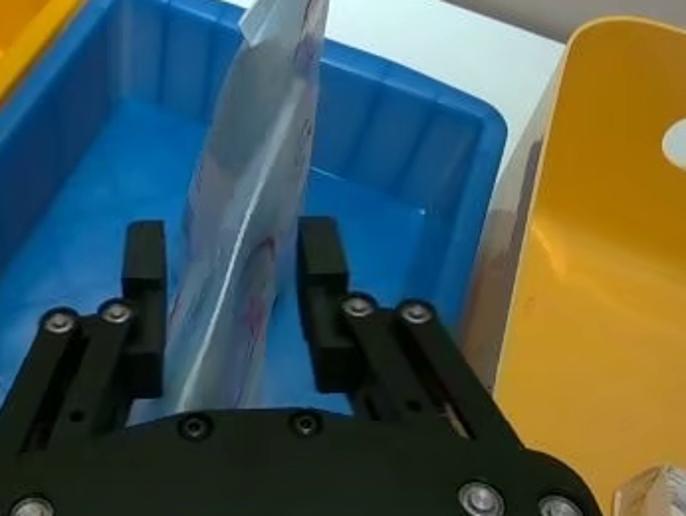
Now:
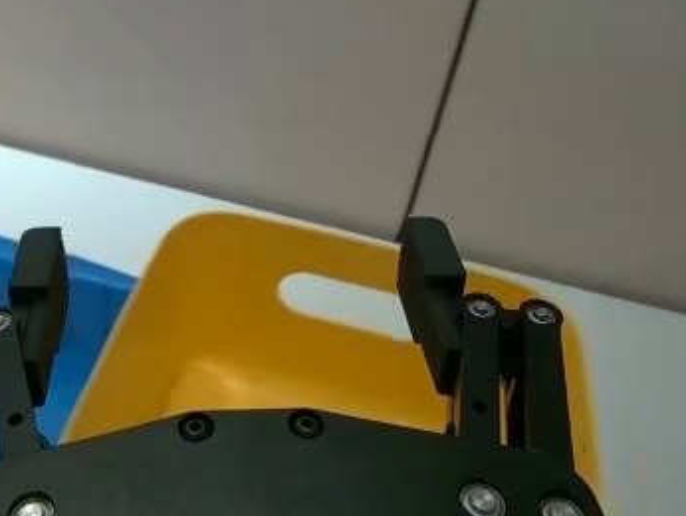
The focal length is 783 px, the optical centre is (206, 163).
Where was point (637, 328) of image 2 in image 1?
out of view
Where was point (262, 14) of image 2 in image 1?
out of view
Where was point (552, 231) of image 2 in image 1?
out of view
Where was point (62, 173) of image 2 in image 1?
out of view
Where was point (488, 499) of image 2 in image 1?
on the gripper
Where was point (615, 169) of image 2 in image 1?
out of view
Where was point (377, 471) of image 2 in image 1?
on the gripper
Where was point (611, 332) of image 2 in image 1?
out of view
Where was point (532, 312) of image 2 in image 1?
on the gripper
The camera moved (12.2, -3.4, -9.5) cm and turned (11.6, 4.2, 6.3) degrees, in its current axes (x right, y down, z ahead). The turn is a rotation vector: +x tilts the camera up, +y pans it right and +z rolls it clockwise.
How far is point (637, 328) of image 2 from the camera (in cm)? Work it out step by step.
Same point in image 1: out of view, so can't triangulate
Depth ~ 49.8 cm
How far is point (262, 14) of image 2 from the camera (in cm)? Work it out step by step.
Same point in image 1: out of view, so can't triangulate
Depth ~ 46.6 cm
